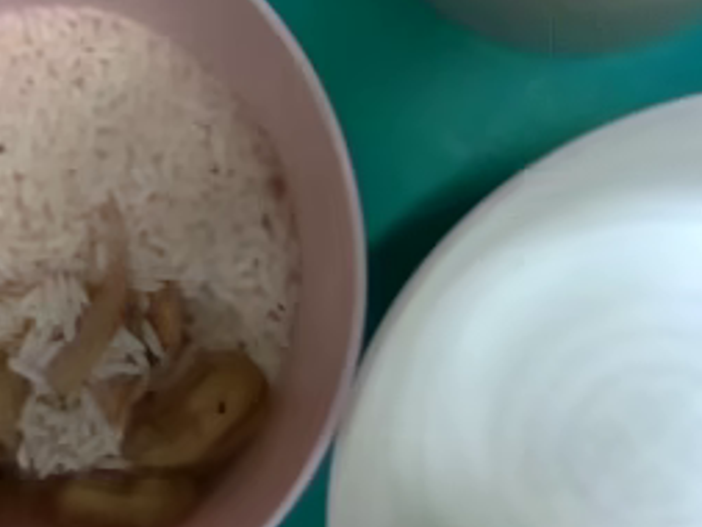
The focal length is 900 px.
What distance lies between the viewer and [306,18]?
17.4 cm

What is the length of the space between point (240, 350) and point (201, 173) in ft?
0.11

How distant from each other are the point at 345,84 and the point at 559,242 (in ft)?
0.16

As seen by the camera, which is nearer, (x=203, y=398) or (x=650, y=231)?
(x=203, y=398)

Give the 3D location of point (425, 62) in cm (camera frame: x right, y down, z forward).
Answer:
(1.3, -3.7, 17.5)

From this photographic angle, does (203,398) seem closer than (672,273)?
Yes

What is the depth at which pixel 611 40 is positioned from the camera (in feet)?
0.55

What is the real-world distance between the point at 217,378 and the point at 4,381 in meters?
0.04

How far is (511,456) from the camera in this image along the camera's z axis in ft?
0.58

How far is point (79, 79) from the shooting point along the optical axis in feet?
0.53

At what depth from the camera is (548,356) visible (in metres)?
0.17

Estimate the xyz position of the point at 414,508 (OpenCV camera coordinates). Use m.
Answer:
(0.011, 0.045, 0.170)

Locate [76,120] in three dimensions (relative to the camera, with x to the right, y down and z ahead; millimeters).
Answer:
(-50, -26, 160)

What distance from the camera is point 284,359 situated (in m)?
0.16

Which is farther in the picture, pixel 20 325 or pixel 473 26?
pixel 473 26

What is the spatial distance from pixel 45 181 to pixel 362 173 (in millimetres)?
59

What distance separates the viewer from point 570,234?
0.560 feet

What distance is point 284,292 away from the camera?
16.1cm

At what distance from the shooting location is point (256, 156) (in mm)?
164

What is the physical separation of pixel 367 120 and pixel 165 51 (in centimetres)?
4.0

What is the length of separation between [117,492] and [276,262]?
0.162 feet
